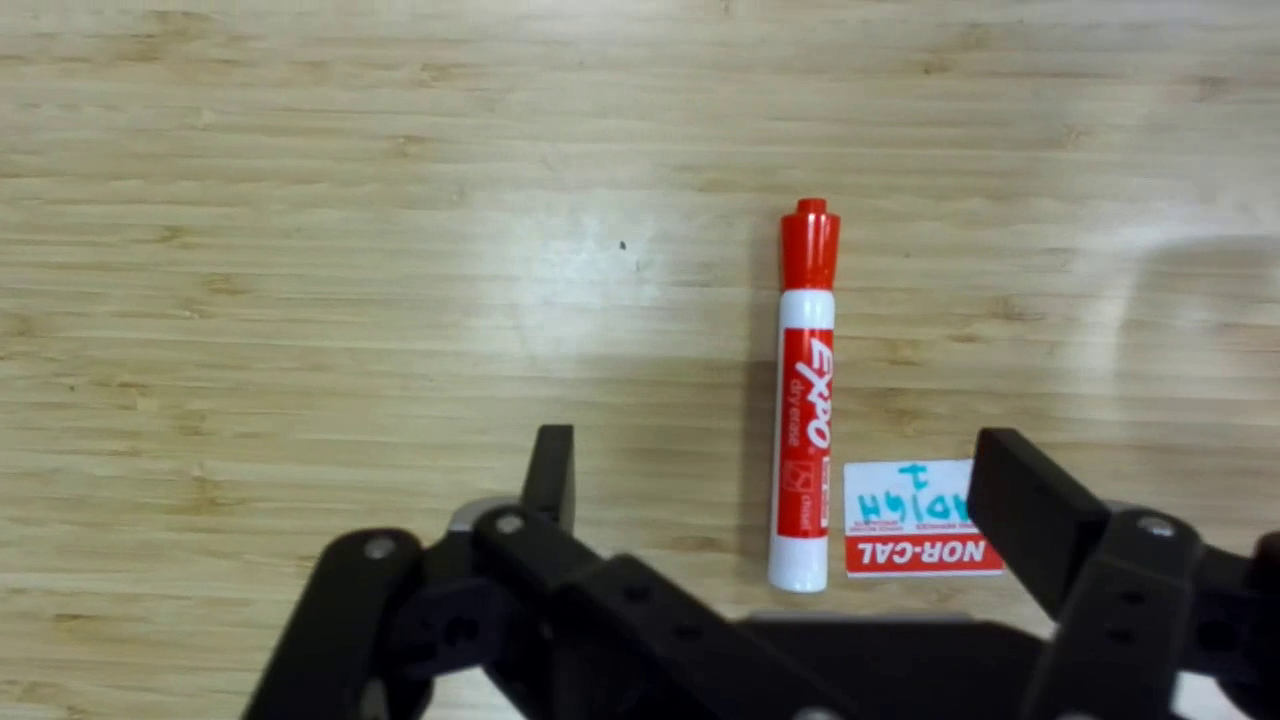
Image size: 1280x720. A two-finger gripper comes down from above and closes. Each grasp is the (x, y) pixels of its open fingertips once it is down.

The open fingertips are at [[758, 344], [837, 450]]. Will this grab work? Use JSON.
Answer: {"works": false, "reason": "finger_hits_object"}

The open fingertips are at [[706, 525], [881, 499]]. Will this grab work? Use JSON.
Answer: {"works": true}

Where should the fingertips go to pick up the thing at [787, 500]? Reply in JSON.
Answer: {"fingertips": [[740, 392], [855, 395]]}

